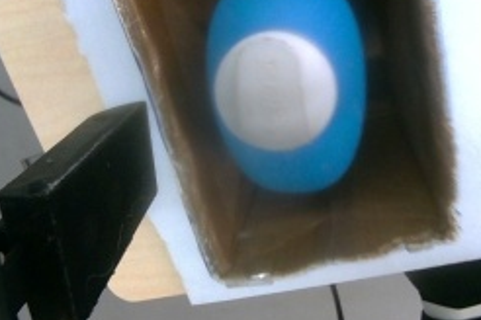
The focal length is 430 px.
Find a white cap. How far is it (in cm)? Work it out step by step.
Position in the image: (276, 86)
Opposite edges: (275, 32), (275, 149)
Size in the image = 149 − 32 = 117 px
Actual size ≈ 3.2 cm
Depth = focal length × actual size / size in the image = 430 × 3.2 / 117 = 11.8 cm
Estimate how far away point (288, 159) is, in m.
0.122
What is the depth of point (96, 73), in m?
0.331
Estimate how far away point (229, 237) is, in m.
0.176
